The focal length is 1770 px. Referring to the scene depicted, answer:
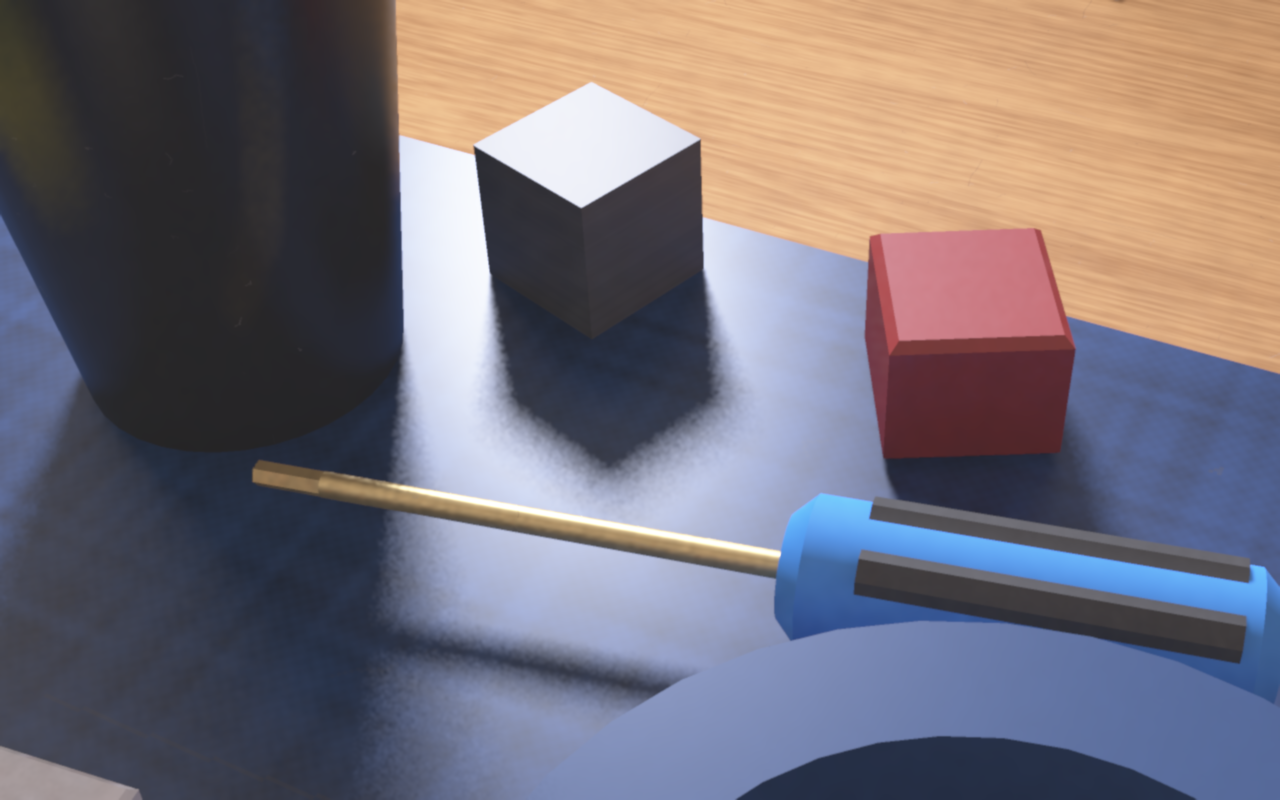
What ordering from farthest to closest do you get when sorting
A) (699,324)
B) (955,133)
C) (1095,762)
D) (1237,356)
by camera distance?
(955,133) > (1237,356) > (699,324) > (1095,762)

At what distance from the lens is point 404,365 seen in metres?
0.27

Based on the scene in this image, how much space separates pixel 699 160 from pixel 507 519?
7.4 cm

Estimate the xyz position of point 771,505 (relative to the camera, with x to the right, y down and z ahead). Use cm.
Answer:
(1.8, 1.5, 24.7)

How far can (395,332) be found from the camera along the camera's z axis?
0.27 metres

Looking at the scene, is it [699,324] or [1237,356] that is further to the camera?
[1237,356]

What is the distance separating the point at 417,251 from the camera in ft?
0.97

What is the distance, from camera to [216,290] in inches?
9.35

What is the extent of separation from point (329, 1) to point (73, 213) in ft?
0.14

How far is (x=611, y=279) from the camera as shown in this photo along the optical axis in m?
0.27

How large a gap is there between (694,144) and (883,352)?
1.94 inches

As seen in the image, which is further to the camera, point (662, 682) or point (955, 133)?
point (955, 133)

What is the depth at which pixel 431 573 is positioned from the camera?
240 mm

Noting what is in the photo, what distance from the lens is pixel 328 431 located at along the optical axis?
0.864ft

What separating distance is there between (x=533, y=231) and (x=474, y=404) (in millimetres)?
29

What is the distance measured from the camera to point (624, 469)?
254mm

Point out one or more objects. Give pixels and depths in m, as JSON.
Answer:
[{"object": "block", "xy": [966, 344], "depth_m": 0.239}]

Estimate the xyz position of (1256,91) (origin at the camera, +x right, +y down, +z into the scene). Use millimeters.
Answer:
(525, -263, 1505)
